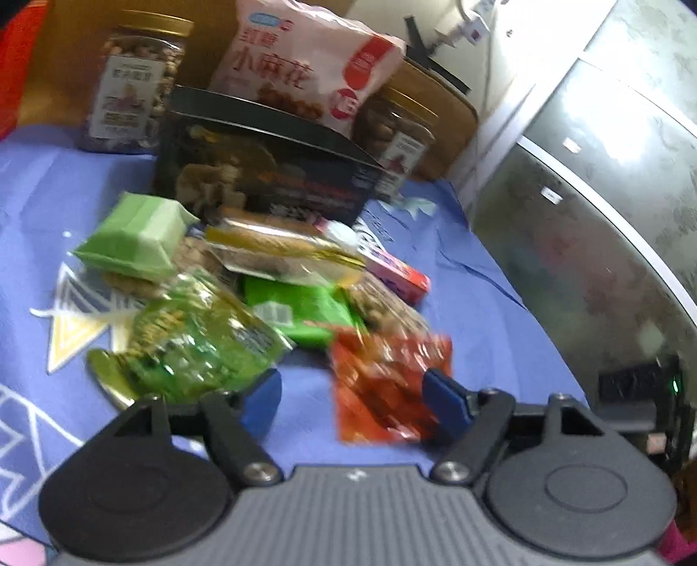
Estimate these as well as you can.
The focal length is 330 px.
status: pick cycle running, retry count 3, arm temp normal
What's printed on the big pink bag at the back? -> It has large red Chinese characters on it, along with pictures of the snack.
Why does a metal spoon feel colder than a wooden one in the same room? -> Metal conducts heat away from your hand faster than wood does.
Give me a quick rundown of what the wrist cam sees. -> A blue patterned cloth is covered with a pile of packaged snacks, with a dark box, two jars and a large pink bag behind them. The gripper is in the foreground with a shiny orange-red packet between its fingers. Frosted-looking panels with pale frames are off to the right.
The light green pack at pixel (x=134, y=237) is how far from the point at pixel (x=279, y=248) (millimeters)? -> approx. 82 mm
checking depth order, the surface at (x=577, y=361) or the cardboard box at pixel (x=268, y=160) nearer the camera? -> the cardboard box at pixel (x=268, y=160)
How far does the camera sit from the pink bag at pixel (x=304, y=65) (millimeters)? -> approx. 298 mm
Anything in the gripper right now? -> A shiny orange-red packet
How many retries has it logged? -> 3 retries
